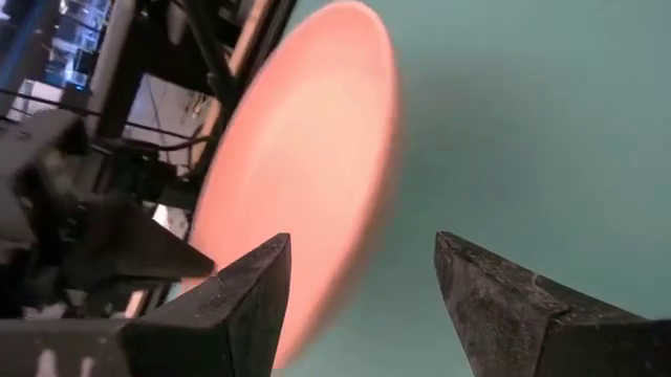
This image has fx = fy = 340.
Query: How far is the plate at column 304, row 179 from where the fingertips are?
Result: 86 mm
